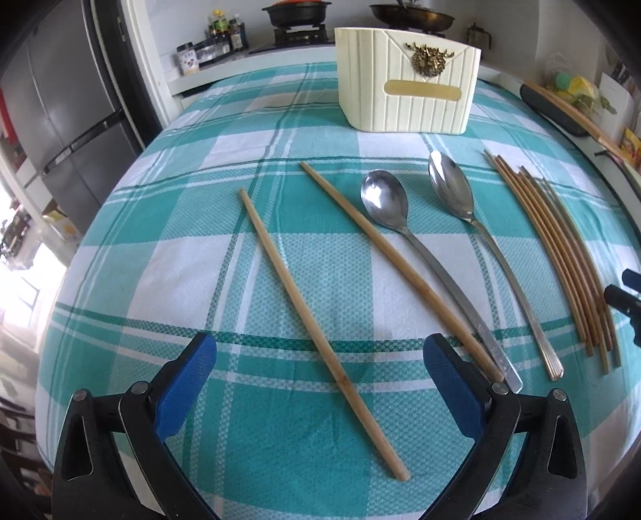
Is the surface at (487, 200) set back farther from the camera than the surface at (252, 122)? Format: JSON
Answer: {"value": false}
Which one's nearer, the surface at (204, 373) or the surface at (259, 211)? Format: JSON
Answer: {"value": "surface at (204, 373)"}
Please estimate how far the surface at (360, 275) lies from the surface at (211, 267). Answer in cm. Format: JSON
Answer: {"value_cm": 10.1}
